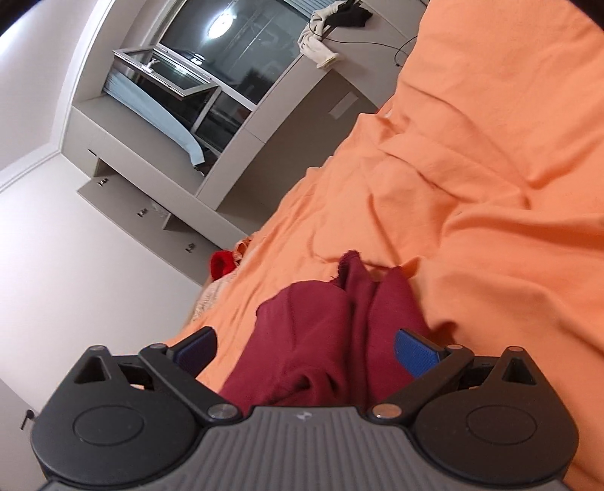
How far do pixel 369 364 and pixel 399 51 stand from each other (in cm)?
166.1

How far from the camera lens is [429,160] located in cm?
24.4

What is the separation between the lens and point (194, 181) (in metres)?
2.04

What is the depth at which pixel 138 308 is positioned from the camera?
177.0cm

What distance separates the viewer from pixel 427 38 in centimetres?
26.9

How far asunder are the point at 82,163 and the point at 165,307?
159.2 cm

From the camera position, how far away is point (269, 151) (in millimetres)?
2155

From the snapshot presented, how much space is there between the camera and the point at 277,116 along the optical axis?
1.54 metres

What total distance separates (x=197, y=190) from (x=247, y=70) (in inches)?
46.04

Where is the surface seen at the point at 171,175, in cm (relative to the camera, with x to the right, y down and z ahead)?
(-103.0, -67.9, 190.4)

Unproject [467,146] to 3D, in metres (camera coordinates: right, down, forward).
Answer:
(0.152, -0.110, 0.216)

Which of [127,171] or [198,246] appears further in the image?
[198,246]

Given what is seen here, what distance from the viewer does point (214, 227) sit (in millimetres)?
2096

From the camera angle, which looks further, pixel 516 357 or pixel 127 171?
pixel 127 171

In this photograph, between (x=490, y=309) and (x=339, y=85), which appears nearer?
(x=490, y=309)

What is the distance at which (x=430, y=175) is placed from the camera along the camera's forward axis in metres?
0.24

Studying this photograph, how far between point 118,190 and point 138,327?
50.12 inches
